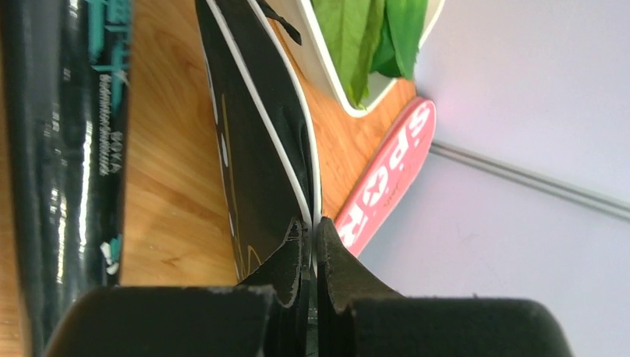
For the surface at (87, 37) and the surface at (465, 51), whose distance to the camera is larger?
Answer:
The surface at (465, 51) is farther.
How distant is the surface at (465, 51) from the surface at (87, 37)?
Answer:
roughly 59.0 centimetres
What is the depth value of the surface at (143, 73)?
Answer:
That's 27.6 centimetres.
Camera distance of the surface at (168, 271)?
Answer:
It's roughly 37.5 centimetres from the lens.
